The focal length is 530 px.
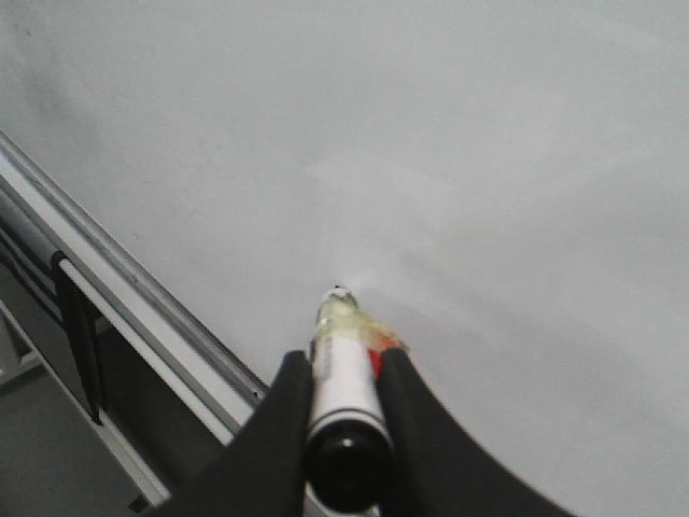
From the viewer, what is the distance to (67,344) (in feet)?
1.939

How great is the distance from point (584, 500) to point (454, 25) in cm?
15.4

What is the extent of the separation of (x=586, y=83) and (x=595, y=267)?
0.048 meters

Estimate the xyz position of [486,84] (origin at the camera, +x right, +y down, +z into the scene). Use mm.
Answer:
(36, -43, 140)

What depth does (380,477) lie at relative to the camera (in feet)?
0.281

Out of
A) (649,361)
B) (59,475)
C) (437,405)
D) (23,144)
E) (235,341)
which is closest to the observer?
(437,405)

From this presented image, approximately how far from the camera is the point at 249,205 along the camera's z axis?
0.236 m

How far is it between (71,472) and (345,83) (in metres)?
1.189

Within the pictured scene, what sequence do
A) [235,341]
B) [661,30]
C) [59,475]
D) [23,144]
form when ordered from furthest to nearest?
[59,475] → [23,144] → [235,341] → [661,30]

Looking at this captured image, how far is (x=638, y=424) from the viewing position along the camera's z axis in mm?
150

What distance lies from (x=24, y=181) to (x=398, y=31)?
1.478 ft

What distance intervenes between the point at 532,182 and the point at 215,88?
5.47 inches

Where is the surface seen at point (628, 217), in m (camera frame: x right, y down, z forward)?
(0.068, -0.007, 0.129)

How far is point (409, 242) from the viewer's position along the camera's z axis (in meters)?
0.181

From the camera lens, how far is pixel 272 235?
0.767 ft

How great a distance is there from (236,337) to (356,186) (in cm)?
15.1

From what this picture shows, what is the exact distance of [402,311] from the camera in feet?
0.647

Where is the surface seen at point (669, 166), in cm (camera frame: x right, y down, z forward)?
(7.2, -1.8, 11.9)

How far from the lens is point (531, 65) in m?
0.130

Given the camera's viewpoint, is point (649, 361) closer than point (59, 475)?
Yes

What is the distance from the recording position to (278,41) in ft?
0.604

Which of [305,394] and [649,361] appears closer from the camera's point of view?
[305,394]

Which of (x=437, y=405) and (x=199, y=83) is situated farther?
(x=199, y=83)
